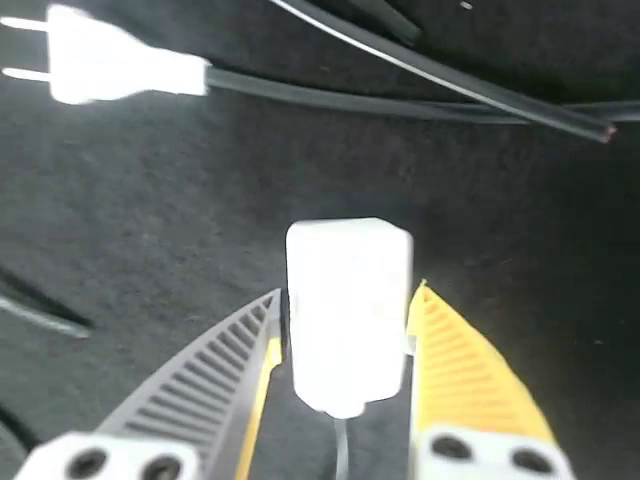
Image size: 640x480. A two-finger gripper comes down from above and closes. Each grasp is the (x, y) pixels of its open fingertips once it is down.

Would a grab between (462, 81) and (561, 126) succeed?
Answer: No

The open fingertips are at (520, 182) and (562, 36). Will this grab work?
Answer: Yes

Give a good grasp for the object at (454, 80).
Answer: [[488, 155], [536, 49]]

